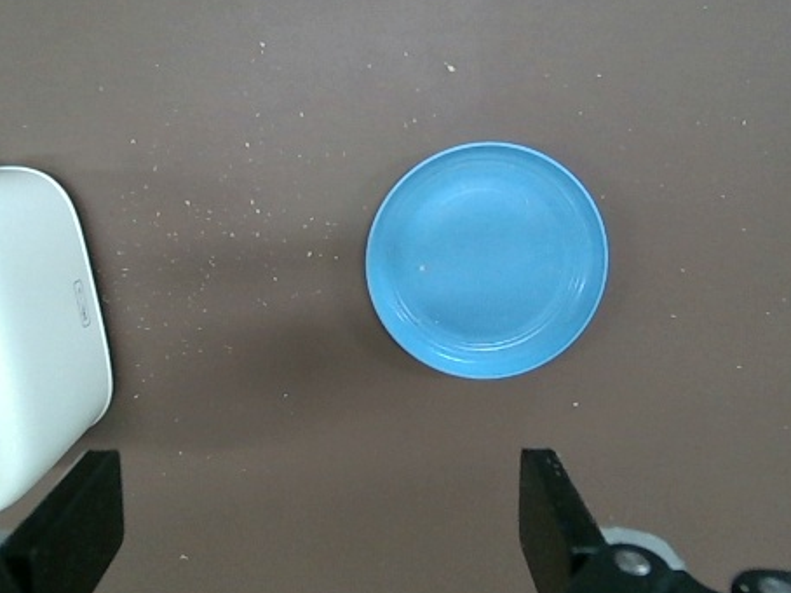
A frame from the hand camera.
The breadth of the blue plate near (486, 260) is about 196 millimetres.
